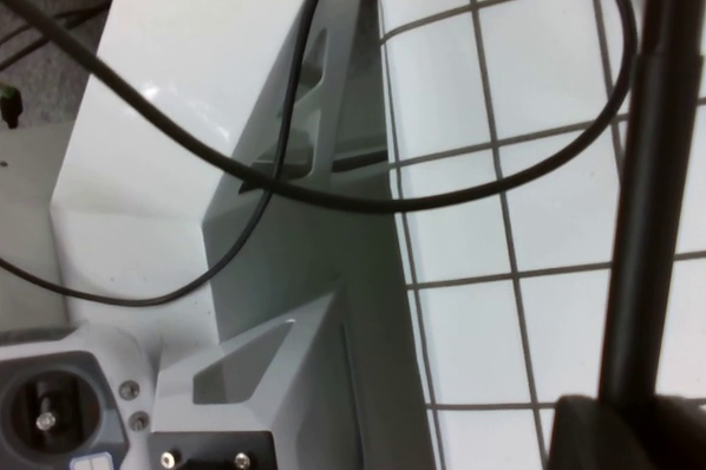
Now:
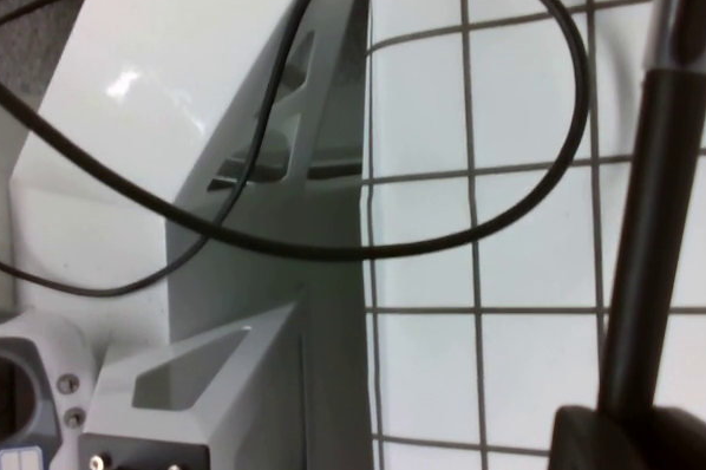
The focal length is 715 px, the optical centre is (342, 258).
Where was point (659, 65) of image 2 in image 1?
moved
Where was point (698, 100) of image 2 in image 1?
moved
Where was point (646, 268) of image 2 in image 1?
on the gripper
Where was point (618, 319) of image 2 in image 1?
on the gripper
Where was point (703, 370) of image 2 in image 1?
out of view
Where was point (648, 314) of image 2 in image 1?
on the gripper
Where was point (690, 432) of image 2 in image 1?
on the gripper
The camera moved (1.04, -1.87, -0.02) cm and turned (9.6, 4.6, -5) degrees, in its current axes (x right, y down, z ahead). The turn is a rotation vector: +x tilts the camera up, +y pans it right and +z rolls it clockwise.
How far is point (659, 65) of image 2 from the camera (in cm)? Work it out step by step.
In image 1: it moved, so can't triangulate
Depth ≈ 10.4 cm
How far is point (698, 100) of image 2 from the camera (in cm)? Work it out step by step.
In image 1: it moved, so can't triangulate
Depth ≈ 10.3 cm
